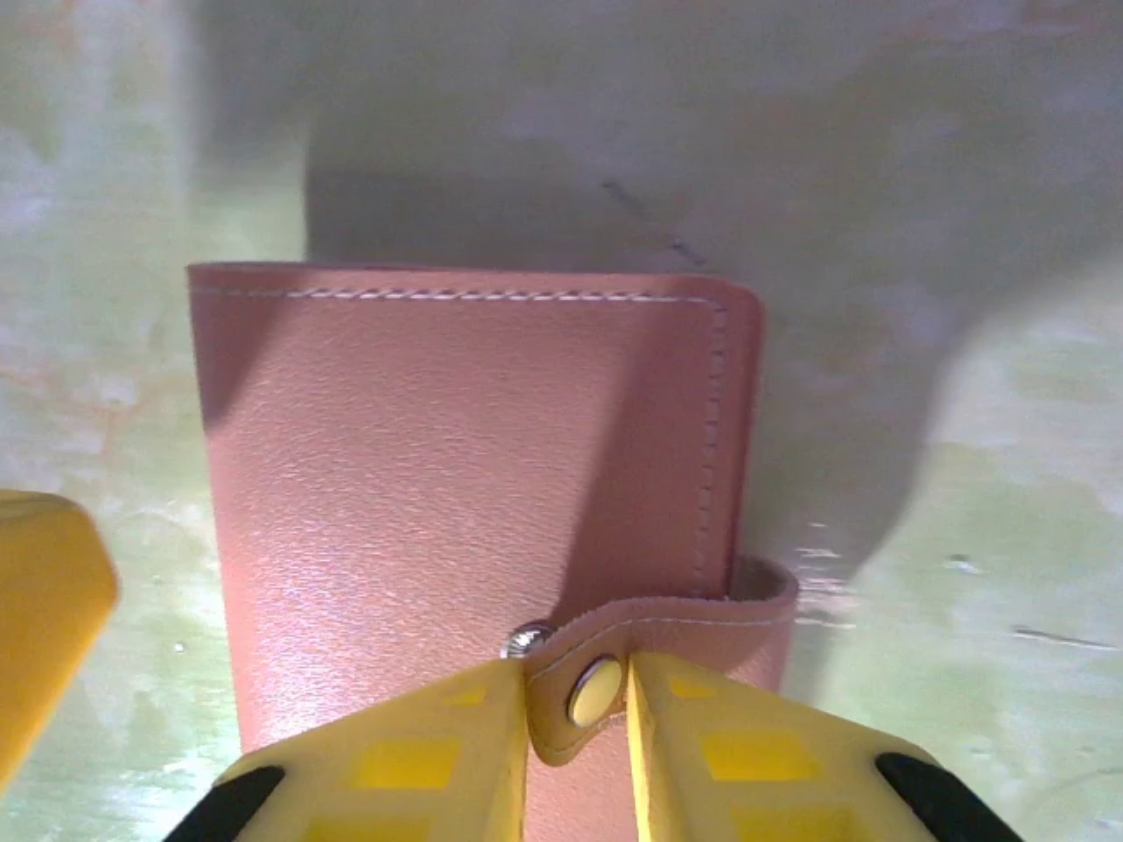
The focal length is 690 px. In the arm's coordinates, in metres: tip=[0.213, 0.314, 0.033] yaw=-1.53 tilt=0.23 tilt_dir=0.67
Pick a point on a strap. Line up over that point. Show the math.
Strap: at (658, 632)
Where the gripper would land: (579, 689)
Offset right in the picture ≈ 0.010 m
Offset up in the picture ≈ 0.009 m
Picture right, in the arm's axes = (cos(yaw), sin(yaw)) = (cos(-1.53), sin(-1.53)) = (0.041, -0.999)
Picture up, in the arm's axes = (-sin(yaw), cos(yaw)) = (0.999, 0.041)
Move = offset right × picture right + offset up × picture up = 0.010 × (0.041, -0.999) + 0.009 × (0.999, 0.041) = (0.009, -0.010) m
Target = tip + move = (0.213, 0.314) + (0.009, -0.010) = (0.222, 0.304) m
Length of the move = √(0.009² + (-0.010)²) = 0.013 m
Lined up to begin with (within 0.02 m)? 0.013 < 0.02, so yes
